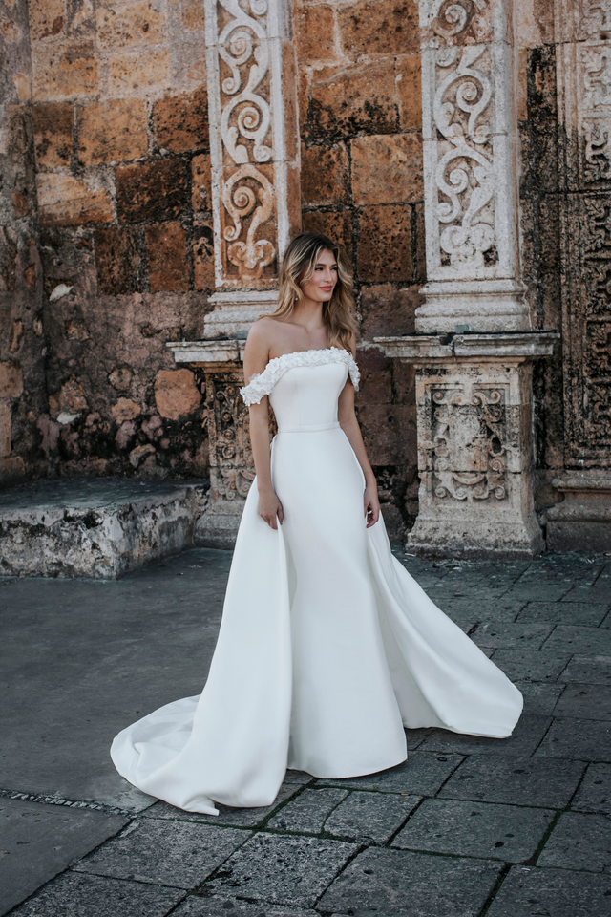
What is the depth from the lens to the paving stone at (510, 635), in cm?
429.3
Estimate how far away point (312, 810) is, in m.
2.789
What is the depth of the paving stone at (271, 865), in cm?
248.2
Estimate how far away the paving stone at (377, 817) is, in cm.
273.2
